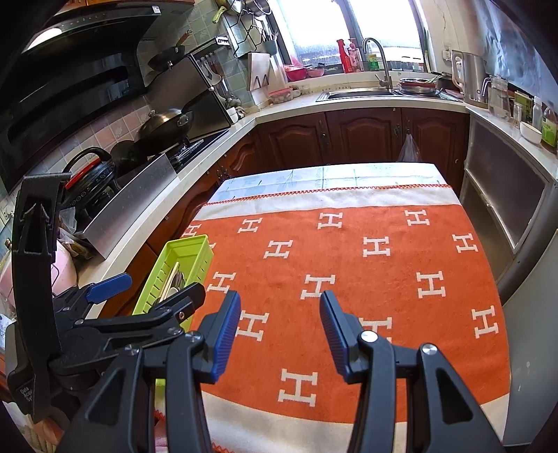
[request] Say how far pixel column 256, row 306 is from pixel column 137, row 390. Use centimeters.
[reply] ~27.3 centimetres
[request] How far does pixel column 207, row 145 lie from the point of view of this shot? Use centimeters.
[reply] ~75.0 centimetres
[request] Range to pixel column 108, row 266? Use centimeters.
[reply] ~35.6 centimetres
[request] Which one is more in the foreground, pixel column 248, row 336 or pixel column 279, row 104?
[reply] pixel column 248, row 336
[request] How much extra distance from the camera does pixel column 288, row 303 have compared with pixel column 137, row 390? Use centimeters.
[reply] ~25.7 centimetres
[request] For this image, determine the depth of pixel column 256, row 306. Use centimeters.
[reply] ~31.5 centimetres
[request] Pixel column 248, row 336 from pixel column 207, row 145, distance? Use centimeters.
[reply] ~73.6 centimetres
